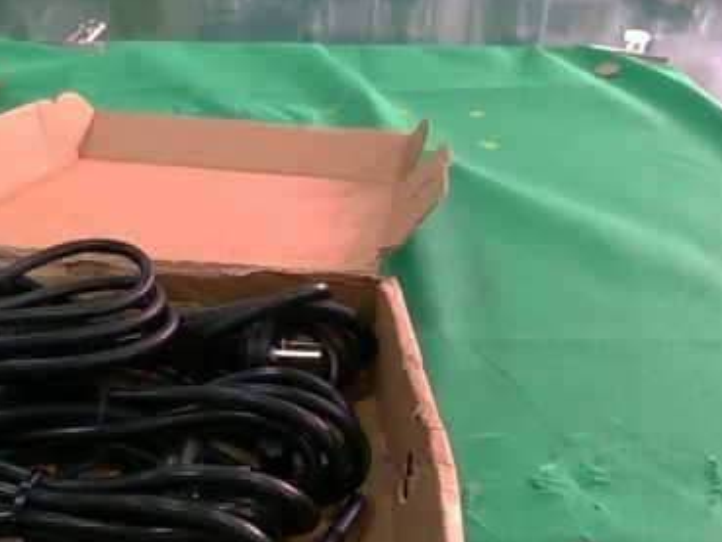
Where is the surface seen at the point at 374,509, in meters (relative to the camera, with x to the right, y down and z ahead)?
(0.004, 0.087, 0.285)

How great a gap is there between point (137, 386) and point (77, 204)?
0.172m

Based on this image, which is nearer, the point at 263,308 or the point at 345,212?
the point at 263,308

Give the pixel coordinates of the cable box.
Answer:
[421, 421]

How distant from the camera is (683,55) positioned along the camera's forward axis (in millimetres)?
2623

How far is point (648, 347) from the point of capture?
0.378 m

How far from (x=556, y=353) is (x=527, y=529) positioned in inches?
4.08

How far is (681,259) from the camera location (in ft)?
1.445

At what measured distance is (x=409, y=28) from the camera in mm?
2767

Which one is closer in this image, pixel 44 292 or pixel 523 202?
pixel 44 292

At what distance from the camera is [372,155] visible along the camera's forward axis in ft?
1.633

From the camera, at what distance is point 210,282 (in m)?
0.342

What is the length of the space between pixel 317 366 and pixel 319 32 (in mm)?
2578

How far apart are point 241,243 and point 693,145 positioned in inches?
13.02

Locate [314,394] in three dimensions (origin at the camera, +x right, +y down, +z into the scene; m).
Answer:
(-0.018, 0.046, 0.287)

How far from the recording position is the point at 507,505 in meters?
0.296

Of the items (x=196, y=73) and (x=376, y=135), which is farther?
(x=196, y=73)

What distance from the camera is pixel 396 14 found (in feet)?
9.449
